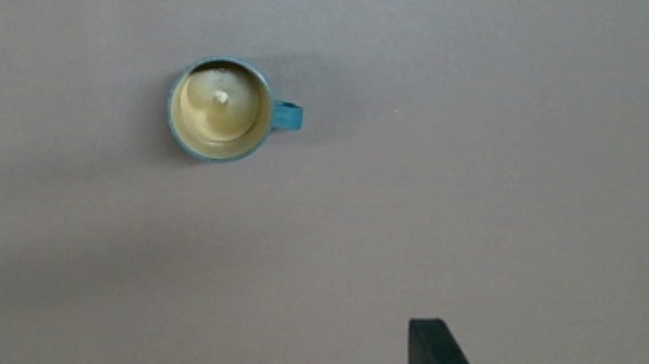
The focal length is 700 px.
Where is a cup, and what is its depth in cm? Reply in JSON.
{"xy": [222, 112], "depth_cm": 62.3}
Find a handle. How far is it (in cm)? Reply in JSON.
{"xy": [287, 114], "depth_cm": 61.3}
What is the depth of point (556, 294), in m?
0.65
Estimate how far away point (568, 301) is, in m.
0.65
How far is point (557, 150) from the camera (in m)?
0.64
